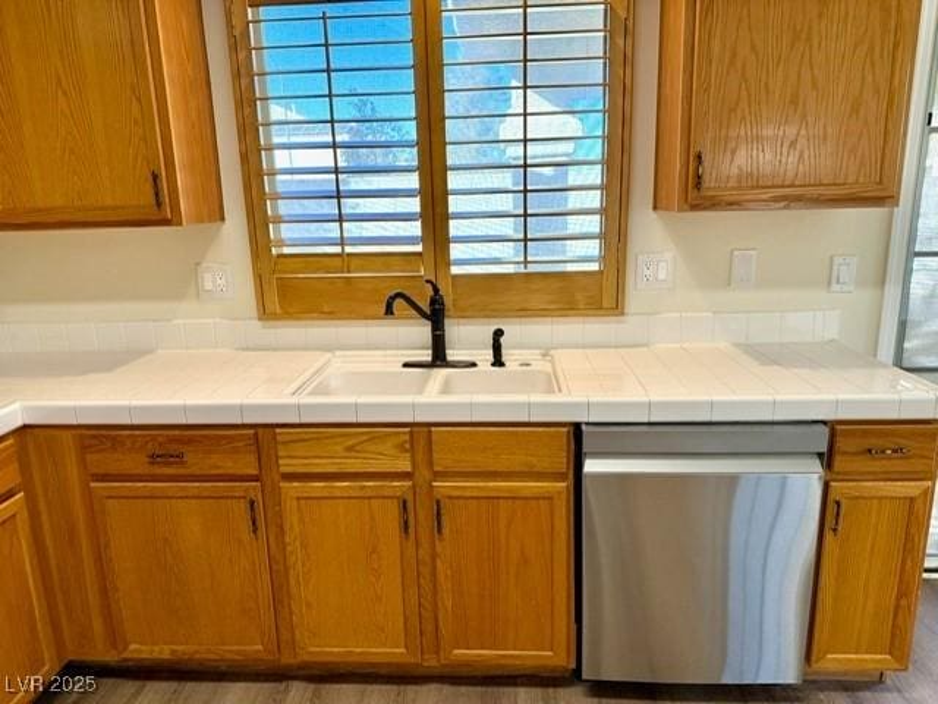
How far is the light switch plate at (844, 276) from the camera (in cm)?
213.7
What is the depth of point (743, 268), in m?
2.156
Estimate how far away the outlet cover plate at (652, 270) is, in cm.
217.6
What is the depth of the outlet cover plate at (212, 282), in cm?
225.8
